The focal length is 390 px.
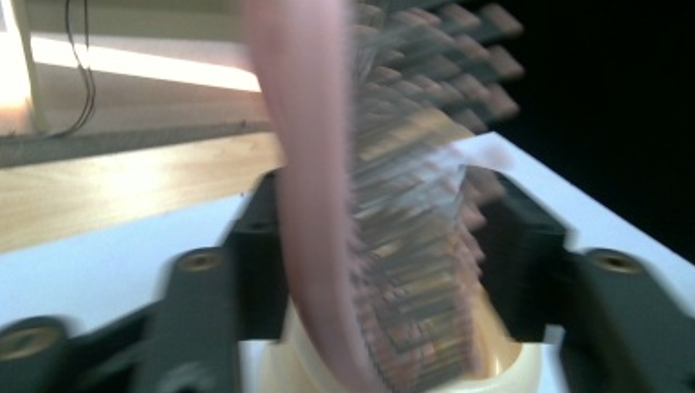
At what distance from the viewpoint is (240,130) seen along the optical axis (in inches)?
61.44

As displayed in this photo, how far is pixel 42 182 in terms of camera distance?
0.278 m

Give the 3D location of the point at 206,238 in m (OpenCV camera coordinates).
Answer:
(-0.096, 0.029, 0.265)

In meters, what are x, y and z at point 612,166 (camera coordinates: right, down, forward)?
(0.666, -0.075, 0.986)

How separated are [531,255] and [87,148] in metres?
1.462

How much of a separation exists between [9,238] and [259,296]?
241 millimetres

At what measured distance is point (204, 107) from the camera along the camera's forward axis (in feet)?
5.240

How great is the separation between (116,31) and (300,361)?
1.364 meters

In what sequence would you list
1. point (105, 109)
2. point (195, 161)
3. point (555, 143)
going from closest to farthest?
point (195, 161) → point (555, 143) → point (105, 109)

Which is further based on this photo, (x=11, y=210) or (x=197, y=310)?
(x=11, y=210)

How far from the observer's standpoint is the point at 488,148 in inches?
19.79

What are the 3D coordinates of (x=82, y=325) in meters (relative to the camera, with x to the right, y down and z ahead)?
(-0.137, 0.067, 0.199)

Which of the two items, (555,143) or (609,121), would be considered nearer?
(609,121)

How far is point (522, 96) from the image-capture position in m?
1.112

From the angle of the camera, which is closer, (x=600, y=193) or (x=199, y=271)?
(x=199, y=271)

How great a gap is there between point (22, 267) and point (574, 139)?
1154 millimetres

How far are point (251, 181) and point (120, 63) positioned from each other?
124.8 centimetres

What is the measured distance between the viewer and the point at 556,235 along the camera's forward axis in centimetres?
7.9

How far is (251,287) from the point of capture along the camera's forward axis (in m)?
0.081

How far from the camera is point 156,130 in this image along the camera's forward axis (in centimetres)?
140.5

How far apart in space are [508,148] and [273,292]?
0.499m

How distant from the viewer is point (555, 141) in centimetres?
107.8

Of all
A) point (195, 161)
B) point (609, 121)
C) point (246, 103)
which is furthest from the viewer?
point (246, 103)
